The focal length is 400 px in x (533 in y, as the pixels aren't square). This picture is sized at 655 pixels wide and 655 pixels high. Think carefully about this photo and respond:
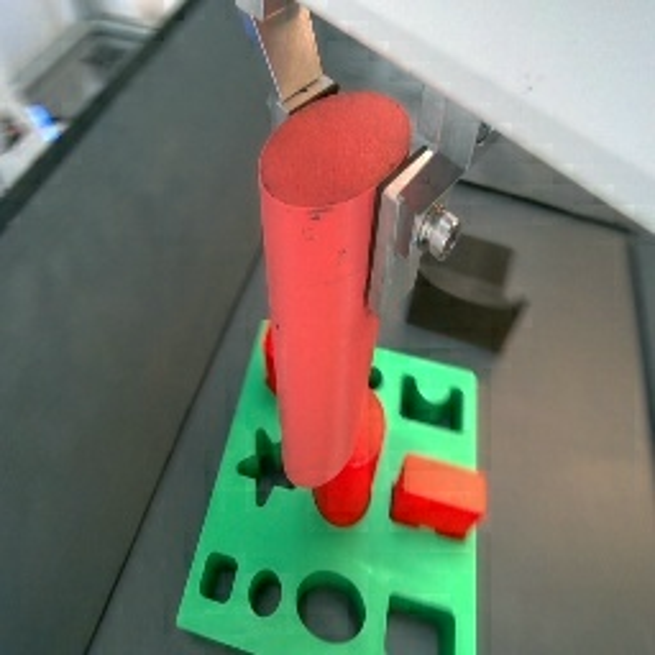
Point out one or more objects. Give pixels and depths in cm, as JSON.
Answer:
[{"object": "board", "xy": [267, 551], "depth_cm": 33.4}]

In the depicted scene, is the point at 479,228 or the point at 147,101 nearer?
the point at 147,101

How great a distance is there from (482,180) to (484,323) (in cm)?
23.1

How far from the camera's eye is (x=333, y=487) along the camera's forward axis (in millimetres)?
289

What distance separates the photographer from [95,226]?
1.285 ft

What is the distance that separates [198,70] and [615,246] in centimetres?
60.2

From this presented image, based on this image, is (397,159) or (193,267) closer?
(397,159)

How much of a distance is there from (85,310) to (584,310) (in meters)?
0.581

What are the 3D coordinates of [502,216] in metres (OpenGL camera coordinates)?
(0.272, 0.127, -0.593)

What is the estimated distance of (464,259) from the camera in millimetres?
527

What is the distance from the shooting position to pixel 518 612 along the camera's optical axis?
1.177 ft

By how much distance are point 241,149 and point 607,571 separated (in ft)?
1.791

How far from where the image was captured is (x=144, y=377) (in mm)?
408

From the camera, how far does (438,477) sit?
0.311m

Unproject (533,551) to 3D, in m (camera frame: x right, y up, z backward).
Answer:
(0.206, -0.160, -0.382)

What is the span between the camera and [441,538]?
1.112 ft

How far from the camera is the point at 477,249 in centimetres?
52.1

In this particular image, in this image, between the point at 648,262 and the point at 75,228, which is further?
the point at 648,262
